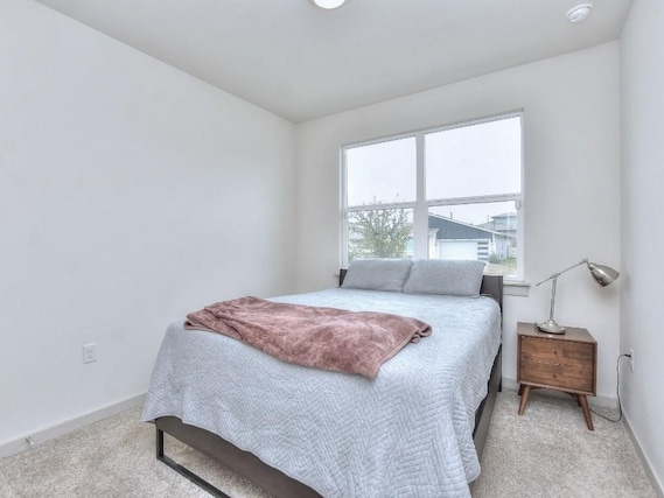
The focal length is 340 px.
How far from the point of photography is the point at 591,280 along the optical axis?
98.0 inches

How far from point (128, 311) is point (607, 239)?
3362 mm

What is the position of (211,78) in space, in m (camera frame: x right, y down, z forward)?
(-1.01, -1.42, 2.79)

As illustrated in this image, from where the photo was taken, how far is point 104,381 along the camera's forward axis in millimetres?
2158

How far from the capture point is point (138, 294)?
235 cm

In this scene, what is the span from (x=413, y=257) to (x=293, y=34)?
205 centimetres

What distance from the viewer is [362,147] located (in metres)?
3.60

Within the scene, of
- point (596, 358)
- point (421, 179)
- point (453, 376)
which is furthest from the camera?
point (421, 179)

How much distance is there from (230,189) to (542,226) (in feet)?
8.49

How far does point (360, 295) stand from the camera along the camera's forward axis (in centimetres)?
270

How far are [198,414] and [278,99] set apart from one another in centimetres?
279

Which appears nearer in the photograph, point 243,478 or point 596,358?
point 243,478

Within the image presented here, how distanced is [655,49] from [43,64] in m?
3.20

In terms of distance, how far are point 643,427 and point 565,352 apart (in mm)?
473

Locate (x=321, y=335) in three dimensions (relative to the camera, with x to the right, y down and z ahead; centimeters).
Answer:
(-4, 34, 133)

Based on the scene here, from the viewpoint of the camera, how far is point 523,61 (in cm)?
266

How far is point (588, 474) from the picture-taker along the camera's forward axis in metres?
1.67

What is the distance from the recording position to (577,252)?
2.53m

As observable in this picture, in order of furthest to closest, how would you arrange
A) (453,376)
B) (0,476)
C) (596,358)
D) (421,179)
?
(421,179) → (596,358) → (0,476) → (453,376)

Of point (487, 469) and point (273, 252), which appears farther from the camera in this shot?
point (273, 252)

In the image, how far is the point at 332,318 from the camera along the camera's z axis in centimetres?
161

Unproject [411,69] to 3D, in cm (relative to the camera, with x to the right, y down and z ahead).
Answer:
(62, -142, 272)

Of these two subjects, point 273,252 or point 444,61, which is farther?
point 273,252
